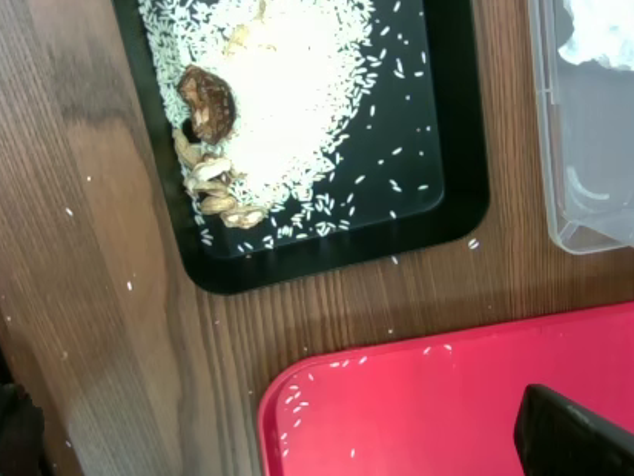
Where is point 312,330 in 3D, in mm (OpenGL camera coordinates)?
(-4, -66, -359)

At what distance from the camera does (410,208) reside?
34.6 centimetres

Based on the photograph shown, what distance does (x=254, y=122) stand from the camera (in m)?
0.31

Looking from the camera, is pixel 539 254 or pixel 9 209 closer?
pixel 9 209

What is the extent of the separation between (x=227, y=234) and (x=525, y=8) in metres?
0.24

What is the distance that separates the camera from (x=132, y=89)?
298 mm

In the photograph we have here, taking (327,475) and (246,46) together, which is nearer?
(246,46)

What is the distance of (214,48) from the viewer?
0.968 feet

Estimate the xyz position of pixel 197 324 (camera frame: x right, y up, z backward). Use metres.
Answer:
(-0.084, -0.060, -0.342)

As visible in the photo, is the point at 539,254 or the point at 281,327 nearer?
the point at 281,327

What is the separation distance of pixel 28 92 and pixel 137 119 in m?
0.07

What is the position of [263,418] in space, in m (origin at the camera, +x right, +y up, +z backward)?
(-0.039, -0.131, -0.359)

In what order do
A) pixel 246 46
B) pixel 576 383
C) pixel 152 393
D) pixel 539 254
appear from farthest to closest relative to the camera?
pixel 576 383, pixel 539 254, pixel 152 393, pixel 246 46

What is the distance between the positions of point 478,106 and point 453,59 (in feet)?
0.11

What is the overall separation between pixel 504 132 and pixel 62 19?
292 millimetres

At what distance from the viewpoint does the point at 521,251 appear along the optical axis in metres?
0.38

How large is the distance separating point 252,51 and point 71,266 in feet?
0.59

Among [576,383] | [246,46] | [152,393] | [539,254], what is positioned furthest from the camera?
[576,383]

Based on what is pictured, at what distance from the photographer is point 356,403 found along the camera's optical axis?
37.7 centimetres

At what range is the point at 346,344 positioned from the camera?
0.37 meters

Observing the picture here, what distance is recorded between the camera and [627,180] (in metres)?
0.36

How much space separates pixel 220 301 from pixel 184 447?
11.8 centimetres

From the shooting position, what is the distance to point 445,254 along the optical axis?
14.32 inches
